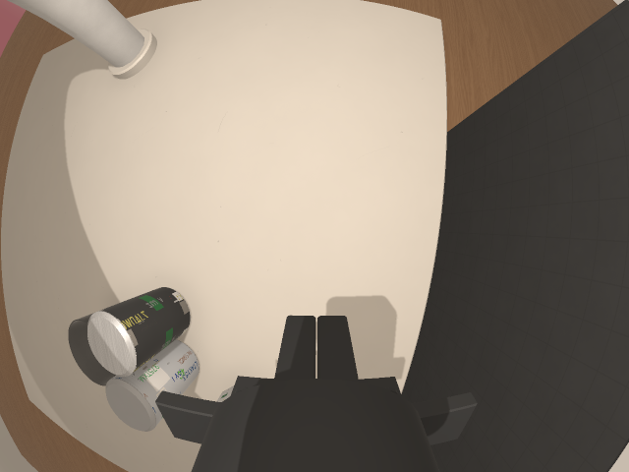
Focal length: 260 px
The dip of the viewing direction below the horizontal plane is 88°.
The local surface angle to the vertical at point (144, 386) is 0°.
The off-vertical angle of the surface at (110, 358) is 90°.
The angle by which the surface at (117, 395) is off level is 0°.
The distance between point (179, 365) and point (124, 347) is 10 cm.
